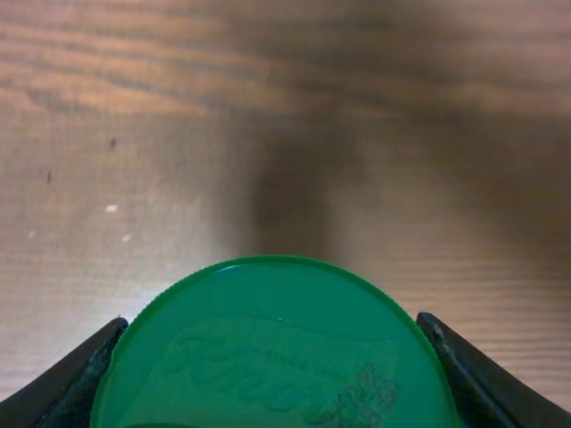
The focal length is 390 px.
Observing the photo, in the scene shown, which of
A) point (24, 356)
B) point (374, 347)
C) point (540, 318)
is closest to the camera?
point (374, 347)

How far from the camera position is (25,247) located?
0.195 m

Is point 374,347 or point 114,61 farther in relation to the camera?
point 114,61

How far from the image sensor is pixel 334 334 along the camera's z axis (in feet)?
0.242

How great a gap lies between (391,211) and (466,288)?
5.7 centimetres

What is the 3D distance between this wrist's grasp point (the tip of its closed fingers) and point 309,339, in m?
0.026

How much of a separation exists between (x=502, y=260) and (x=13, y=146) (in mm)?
270

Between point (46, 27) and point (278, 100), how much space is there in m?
0.136

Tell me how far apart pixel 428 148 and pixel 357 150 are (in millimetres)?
40

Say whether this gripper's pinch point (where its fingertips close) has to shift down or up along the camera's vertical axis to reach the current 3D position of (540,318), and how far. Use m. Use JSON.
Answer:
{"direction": "down", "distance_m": 0.021}

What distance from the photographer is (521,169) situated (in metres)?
0.217

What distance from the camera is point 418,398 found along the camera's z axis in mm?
69

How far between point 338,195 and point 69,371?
163 mm

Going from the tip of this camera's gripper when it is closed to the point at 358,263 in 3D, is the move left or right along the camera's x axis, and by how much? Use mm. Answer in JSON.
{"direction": "right", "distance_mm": 43}

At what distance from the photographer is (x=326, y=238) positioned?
0.676ft

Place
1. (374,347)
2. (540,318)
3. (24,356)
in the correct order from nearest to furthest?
(374,347) → (24,356) → (540,318)

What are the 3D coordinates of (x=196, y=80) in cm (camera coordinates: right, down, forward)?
(-4.9, -7.4, 21.0)

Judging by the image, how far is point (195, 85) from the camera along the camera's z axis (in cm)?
20.9

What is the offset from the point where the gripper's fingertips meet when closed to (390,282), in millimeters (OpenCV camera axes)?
(60, 2, 111)

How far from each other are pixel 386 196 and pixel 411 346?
0.142 metres

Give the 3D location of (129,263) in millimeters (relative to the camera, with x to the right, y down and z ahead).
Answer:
(-82, 26, 198)

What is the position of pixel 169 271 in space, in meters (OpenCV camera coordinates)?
(-0.061, 0.030, 0.199)

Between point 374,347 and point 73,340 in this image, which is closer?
point 374,347

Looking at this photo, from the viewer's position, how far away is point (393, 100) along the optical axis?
0.709 ft

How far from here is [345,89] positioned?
0.215m

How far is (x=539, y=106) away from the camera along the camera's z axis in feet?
0.727

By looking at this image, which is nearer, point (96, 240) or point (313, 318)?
point (313, 318)
